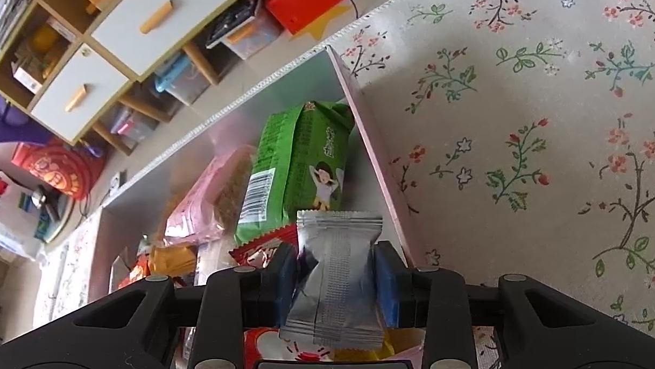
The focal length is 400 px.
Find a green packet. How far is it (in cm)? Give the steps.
Pixel: (298, 170)
Opposite edges: (254, 164), (341, 186)
Apparent size = √((341 − 254)² + (186 − 164)²) = 90 px
Real size ≈ 5.1 cm
Depth = focal length × real size ÷ apparent size = 400 × 5.1 ÷ 90 = 22.7 cm
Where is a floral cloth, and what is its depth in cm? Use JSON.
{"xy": [568, 100], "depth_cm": 18.7}
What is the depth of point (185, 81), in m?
1.135
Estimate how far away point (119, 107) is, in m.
1.170
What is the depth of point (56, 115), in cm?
105.5
